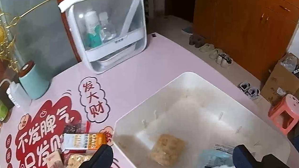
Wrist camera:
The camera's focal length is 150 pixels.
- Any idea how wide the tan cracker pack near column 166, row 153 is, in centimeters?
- 5.9 centimeters
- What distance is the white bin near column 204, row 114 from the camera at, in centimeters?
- 37.2 centimeters
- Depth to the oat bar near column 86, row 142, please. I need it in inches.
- 11.5 inches
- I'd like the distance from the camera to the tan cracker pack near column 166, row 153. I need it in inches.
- 11.1 inches
